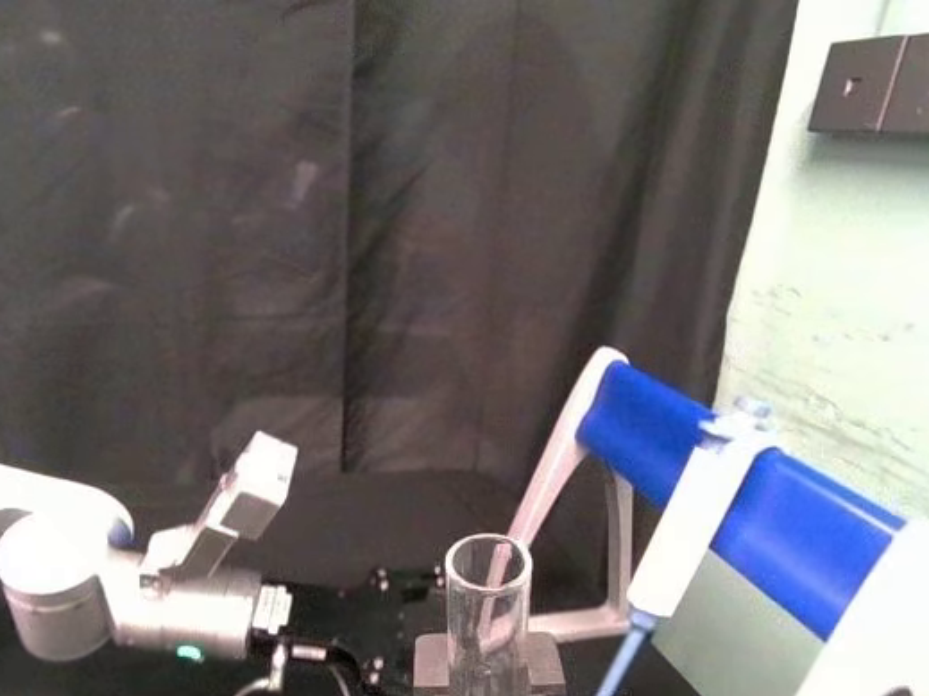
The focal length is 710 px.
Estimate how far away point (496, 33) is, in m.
0.75
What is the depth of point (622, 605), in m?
0.66
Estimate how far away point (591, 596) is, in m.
0.71
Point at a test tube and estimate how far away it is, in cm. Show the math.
Pixel: (487, 564)
Opposite edges: (450, 666), (525, 666)
Size in the image = 525 - 450 = 75 px
Physical size ≈ 1.7 cm
Distance = focal length * physical size / size in the image = 710 * 1.7 / 75 = 16.1 cm
